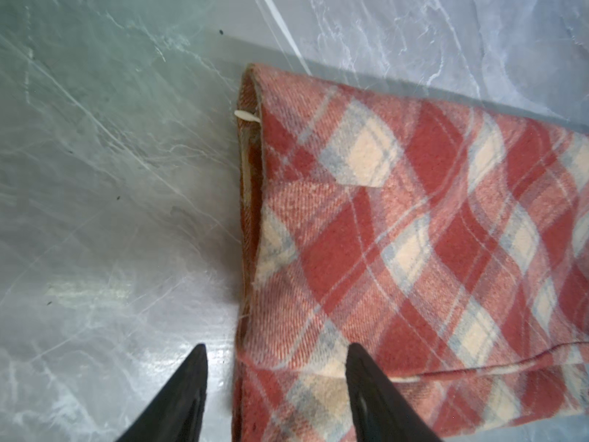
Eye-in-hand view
Which of these is closer to the viewer: the point at x=273, y=213 or the point at x=541, y=161?
point at x=273, y=213
Would the point at x=153, y=383 be more than 0.3 meters from the camera in this shot? Write 1 for yes and 0 for no.
0
depth of the point at x=445, y=172
(Unit: m) Leave out the unit.
0.162
How far do you reckon the point at x=53, y=244 is from the point at x=541, y=161 in m? Leave out the unit.
0.341
